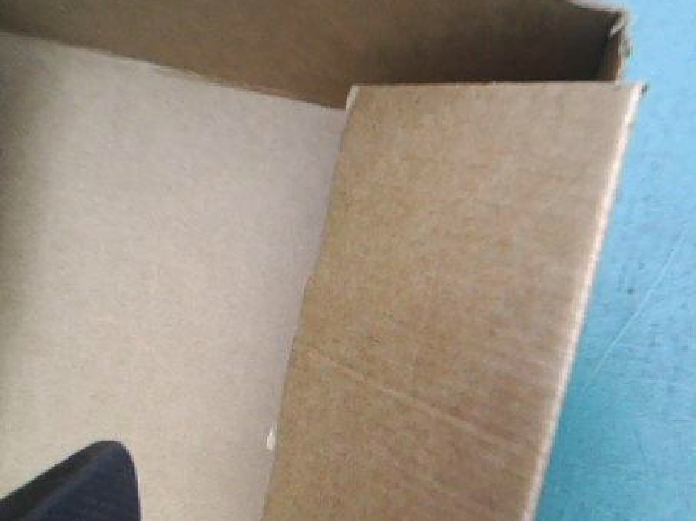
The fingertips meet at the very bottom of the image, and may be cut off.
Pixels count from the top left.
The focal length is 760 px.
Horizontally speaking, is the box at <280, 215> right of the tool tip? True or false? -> False
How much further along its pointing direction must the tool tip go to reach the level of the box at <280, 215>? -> 17.6 centimetres
